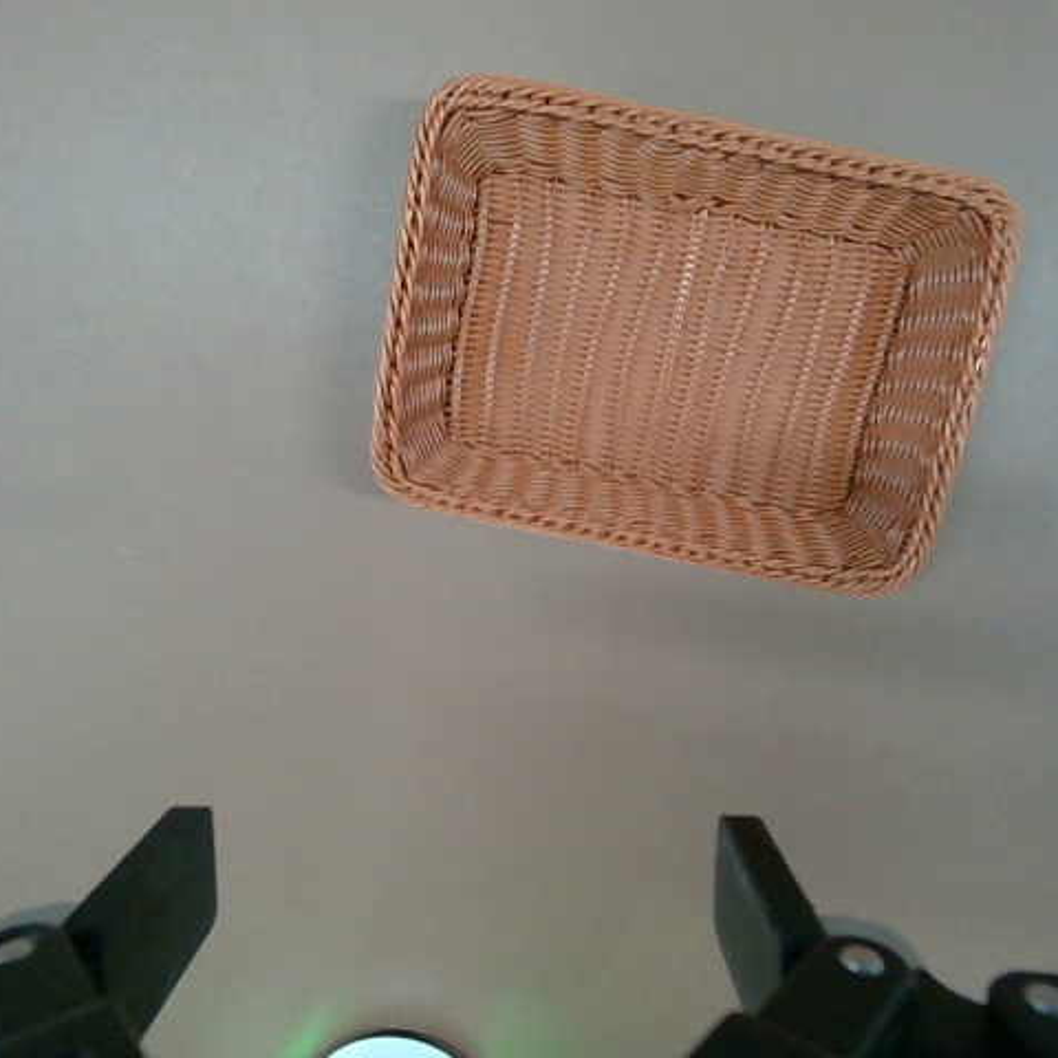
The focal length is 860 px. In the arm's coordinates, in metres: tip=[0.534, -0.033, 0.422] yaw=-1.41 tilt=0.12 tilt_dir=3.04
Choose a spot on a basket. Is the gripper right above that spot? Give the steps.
Basket: at (697, 340)
Going straight down, the gripper lands at: (521, 521)
Offset right in the picture: about 0.114 m
Offset up in the picture: about 0.106 m
Picture right, in the arm's axes = (cos(yaw), sin(yaw)) = (cos(-1.41), sin(-1.41)) = (0.160, -0.987)
Picture up, in the arm's axes = (-sin(yaw), cos(yaw)) = (0.987, 0.160)
Move = offset right * picture right + offset up * picture up = 0.114 * (0.160, -0.987) + 0.106 * (0.987, 0.160) = (0.123, -0.096) m
New position = tip + move = (0.534, -0.033) + (0.123, -0.096) = (0.657, -0.129) m
Distance to move = sqrt(0.123^2 + (-0.096)^2) = 0.156 m
Lined up (within 0.02 m)? 0.156 >= 0.02, so no
